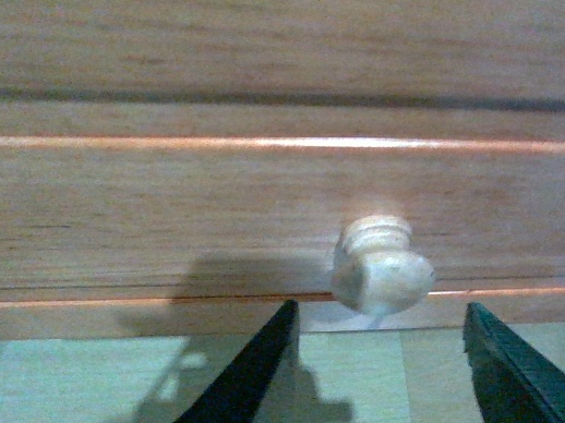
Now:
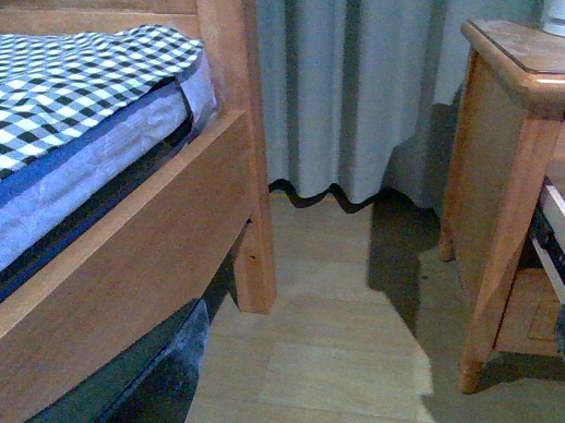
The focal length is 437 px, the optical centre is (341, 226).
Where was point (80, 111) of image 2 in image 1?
out of view
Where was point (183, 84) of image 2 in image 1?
out of view
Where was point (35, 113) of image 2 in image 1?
out of view
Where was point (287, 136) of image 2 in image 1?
out of view
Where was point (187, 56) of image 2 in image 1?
out of view
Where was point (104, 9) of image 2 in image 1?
out of view
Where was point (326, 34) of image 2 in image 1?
out of view
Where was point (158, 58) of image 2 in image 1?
out of view
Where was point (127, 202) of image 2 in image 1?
out of view
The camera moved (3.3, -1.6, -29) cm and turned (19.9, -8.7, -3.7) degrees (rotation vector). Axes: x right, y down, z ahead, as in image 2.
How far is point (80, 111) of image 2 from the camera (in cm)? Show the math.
Match in image 1: out of view, so can't triangulate
Depth by eye ~ 34.5 cm
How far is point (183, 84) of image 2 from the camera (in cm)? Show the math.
Match in image 1: out of view, so can't triangulate
Depth by eye ~ 48.0 cm
